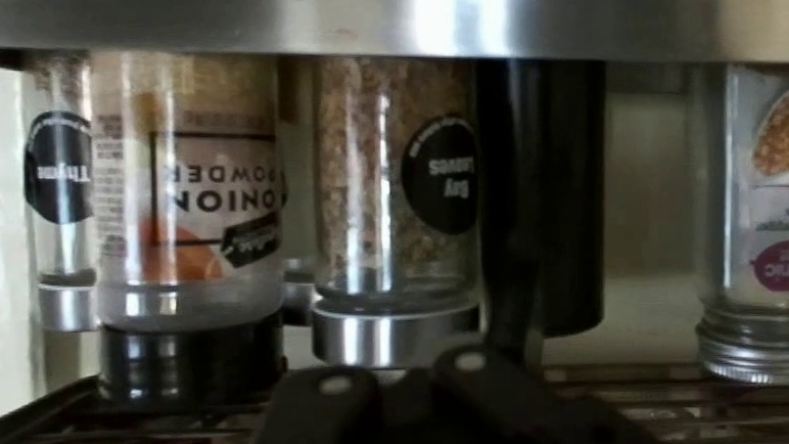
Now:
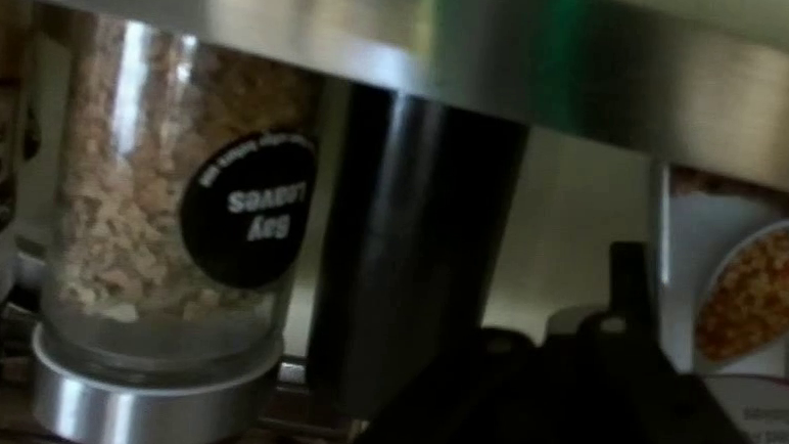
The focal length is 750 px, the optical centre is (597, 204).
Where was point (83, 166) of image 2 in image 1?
[333, 166]
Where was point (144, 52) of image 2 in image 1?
[362, 76]
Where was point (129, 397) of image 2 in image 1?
[387, 321]
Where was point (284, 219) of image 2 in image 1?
[465, 183]
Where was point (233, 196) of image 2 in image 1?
[431, 163]
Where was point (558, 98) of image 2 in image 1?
[631, 36]
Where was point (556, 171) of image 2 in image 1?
[647, 163]
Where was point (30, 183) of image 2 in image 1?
[283, 226]
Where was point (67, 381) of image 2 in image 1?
[346, 320]
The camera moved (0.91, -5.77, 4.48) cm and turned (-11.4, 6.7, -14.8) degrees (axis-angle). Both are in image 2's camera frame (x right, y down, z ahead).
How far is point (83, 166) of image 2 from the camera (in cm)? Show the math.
In image 1: (333, 166)
Lens distortion: small
With the camera's turn undone = (333, 166) rotated by (11.4, -6.7, 14.8) degrees = (258, -77)
Disparity in y = -77 − 166 = -243 px
Pixels from centre = -77 − 204 = -281 px
Depth = (focal length × move down − pixels from centre × move ahead) / disparity = (750 × (-5.77) − (-281) × 4.48) / (-243) = (-4327.5 − (-1258.88)) / (-243) = -3068.62 / (-243) = 12.6 cm
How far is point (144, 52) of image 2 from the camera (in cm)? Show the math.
In image 1: (362, 76)
Lens distortion: small
With the camera's turn undone = (362, 76) rotated by (11.4, -6.7, 14.8) degrees = (309, -169)
Disparity in y = -169 − 52 = -221 px
Pixels from centre = -169 − 204 = -373 px
Depth = (focal length × move down − pixels from centre × move ahead) / disparity = (750 × (-5.77) − (-373) × 4.48) / (-221) = (-4327.5 − (-1671.04)) / (-221) = -2656.46 / (-221) = 12.0 cm
